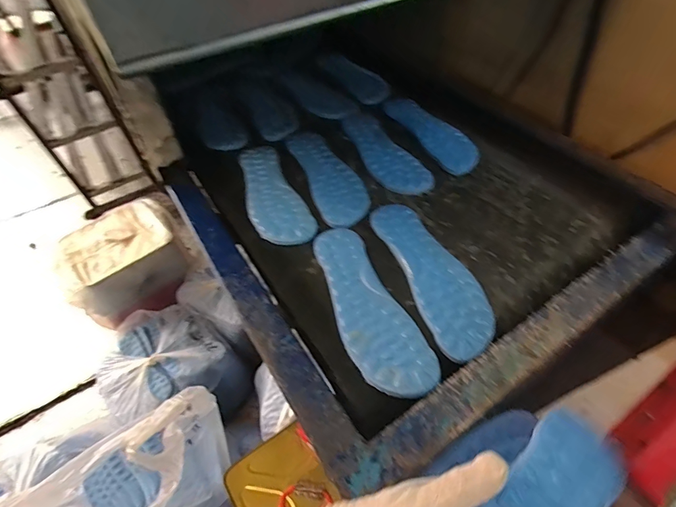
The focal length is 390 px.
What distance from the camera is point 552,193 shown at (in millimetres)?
556

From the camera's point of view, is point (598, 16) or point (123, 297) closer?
point (598, 16)

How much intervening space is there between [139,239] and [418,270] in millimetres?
902

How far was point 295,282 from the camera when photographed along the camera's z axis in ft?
1.659

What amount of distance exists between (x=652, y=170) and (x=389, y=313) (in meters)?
0.460

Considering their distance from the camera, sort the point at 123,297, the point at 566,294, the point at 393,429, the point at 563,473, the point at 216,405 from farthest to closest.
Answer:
the point at 123,297
the point at 216,405
the point at 566,294
the point at 393,429
the point at 563,473

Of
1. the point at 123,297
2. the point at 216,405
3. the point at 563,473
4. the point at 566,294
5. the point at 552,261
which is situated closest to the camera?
the point at 563,473

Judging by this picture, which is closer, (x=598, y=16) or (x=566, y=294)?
(x=566, y=294)

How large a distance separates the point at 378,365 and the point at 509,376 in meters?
0.133

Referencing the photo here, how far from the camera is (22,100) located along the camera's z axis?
2.175m

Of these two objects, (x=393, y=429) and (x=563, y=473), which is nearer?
(x=563, y=473)

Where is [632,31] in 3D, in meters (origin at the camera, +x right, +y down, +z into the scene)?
(0.401, -0.302, 0.501)

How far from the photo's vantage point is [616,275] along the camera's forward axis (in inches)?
17.69

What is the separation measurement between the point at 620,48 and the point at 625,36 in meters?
0.016

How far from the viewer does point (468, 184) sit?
1.941 feet

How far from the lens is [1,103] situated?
7.126 feet

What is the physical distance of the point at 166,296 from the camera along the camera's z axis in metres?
1.197

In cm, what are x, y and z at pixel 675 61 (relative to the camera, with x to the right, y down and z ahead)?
(43.7, -24.9, 47.3)

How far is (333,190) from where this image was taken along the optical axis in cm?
59.7

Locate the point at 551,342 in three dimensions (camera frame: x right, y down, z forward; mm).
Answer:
(230, 96, 404)

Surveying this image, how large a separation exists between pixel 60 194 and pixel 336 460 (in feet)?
6.712

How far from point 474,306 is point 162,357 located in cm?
81.7

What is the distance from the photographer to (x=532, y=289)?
0.468 m
